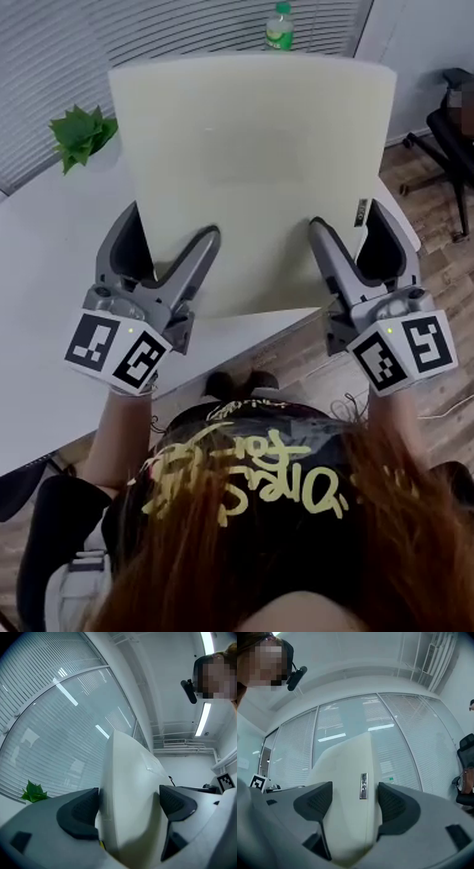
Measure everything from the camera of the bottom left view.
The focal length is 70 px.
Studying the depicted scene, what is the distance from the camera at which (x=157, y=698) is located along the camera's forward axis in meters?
1.54

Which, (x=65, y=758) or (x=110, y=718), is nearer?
(x=65, y=758)

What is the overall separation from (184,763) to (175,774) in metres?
0.67

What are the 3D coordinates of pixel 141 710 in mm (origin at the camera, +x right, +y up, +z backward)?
(582, 1085, -1639)

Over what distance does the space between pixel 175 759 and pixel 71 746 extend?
3.58 metres

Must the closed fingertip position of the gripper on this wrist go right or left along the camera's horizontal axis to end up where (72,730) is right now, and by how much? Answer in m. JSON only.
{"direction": "left", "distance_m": 0.343}

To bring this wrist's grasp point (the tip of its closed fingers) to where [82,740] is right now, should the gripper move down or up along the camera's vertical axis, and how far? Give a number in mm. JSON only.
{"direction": "up", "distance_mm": 129}

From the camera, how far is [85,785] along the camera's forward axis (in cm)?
50.3

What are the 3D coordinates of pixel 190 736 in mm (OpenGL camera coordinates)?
(2988, 622, -2009)

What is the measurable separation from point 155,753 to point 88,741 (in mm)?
3291

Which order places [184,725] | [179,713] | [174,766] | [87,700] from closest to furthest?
[87,700] → [179,713] → [184,725] → [174,766]

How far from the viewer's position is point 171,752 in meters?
2.47

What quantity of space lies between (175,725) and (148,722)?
108.0 centimetres

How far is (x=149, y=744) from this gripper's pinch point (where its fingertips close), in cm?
240.7

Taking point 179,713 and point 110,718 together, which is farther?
point 179,713

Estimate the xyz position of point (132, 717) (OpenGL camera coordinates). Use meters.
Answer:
(0.257, 0.635, -1.241)

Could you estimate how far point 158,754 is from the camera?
3.09 metres

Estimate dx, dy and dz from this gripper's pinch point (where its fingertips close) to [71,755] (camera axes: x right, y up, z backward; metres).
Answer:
(-0.346, 0.023, -0.331)

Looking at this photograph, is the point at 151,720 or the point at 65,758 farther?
the point at 151,720

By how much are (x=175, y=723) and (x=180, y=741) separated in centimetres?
69.4

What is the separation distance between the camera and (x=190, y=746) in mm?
1896

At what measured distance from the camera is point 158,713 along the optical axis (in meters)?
1.93

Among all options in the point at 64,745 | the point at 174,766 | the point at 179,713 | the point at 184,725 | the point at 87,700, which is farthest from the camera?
the point at 174,766

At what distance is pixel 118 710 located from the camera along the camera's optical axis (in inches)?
34.72

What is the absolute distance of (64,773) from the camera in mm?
393

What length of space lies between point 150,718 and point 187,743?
1833 mm
